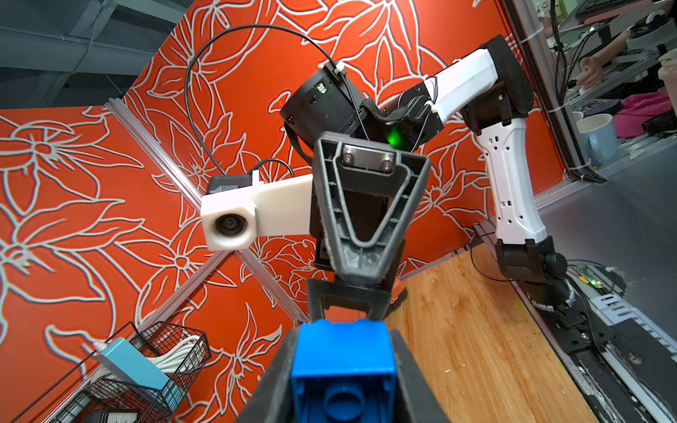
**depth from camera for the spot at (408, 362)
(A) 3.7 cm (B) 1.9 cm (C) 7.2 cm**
C

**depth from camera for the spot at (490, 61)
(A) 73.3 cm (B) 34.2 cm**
B

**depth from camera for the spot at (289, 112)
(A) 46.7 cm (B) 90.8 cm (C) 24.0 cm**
C

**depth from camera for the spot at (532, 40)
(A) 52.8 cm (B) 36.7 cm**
A

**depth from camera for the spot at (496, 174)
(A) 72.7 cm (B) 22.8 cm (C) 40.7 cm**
C

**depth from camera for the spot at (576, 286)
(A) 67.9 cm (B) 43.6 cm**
B

